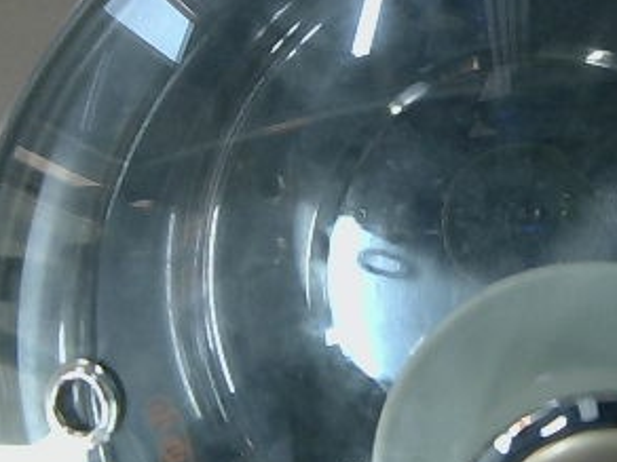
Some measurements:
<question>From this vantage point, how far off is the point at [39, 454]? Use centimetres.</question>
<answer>21</answer>
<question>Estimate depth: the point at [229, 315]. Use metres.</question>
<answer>0.25</answer>
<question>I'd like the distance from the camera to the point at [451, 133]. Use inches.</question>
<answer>11</answer>
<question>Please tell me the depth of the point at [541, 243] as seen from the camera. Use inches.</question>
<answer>11</answer>
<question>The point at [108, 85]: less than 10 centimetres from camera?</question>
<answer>no</answer>
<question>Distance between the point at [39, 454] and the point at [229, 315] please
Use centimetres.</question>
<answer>5</answer>
